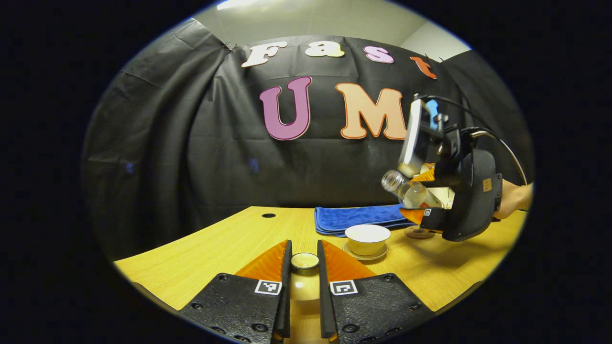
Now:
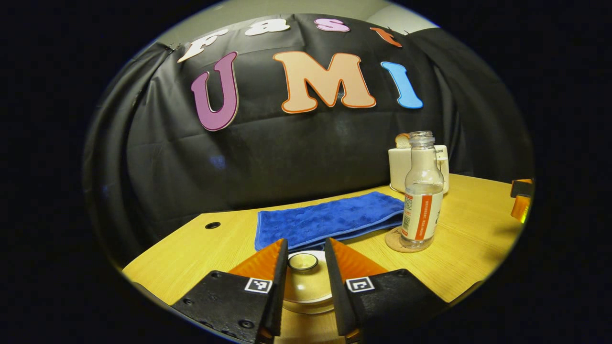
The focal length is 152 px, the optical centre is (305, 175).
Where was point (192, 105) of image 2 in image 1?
[260, 113]
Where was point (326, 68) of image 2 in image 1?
[375, 102]
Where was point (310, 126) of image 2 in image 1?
[358, 149]
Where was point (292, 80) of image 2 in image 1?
[350, 110]
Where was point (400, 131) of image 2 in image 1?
[425, 160]
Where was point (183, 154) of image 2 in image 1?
[247, 153]
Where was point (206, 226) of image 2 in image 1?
[263, 215]
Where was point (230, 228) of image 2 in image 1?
[287, 218]
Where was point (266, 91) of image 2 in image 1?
[327, 115]
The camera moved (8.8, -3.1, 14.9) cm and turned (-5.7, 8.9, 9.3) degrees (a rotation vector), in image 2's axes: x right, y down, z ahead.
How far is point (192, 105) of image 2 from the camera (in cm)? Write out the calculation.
Match in image 1: (260, 113)
Lens distortion: too large to triangulate
Depth ≈ 42.2 cm
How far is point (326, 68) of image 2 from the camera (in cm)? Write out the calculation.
Match in image 1: (375, 102)
Lens distortion: too large to triangulate
Depth ≈ 44.0 cm
